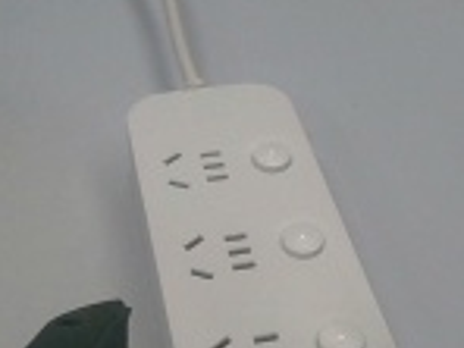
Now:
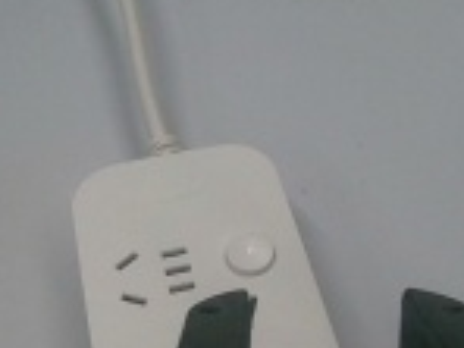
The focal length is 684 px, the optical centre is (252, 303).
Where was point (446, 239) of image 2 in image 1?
[423, 172]
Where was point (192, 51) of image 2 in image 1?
[213, 31]
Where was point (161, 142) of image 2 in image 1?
[194, 83]
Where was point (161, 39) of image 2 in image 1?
[187, 21]
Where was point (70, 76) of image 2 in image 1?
[112, 45]
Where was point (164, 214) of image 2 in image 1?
[201, 128]
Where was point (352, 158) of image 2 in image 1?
[346, 112]
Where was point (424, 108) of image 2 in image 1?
[404, 79]
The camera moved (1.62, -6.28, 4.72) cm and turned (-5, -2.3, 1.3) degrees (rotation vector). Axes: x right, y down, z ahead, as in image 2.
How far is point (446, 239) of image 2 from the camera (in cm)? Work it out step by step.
Match in image 1: (423, 172)
Lens distortion: small
Without the rotation = (423, 172) rotated by (5, 2.3, -1.3) degrees = (453, 103)
Shift in y = 103 − 239 = -136 px
Pixels from centre = 103 − 303 = -200 px
Depth = (focal length × move down − pixels from centre × move ahead) / shift = (684 × (-6.28) − (-200) × 4.72) / (-136) = (-4295.52 − (-944)) / (-136) = -3351.52 / (-136) = 24.6 cm
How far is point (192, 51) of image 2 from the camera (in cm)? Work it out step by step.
Match in image 1: (213, 31)
Lens distortion: small
Without the rotation = (213, 31) rotated by (5, 2.3, -1.3) degrees = (232, -40)
Shift in y = -40 − 51 = -91 px
Pixels from centre = -40 − 303 = -343 px
Depth = (focal length × move down − pixels from centre × move ahead) / shift = (684 × (-6.28) − (-343) × 4.72) / (-91) = (-4295.52 − (-1618.96)) / (-91) = -2676.56 / (-91) = 29.4 cm
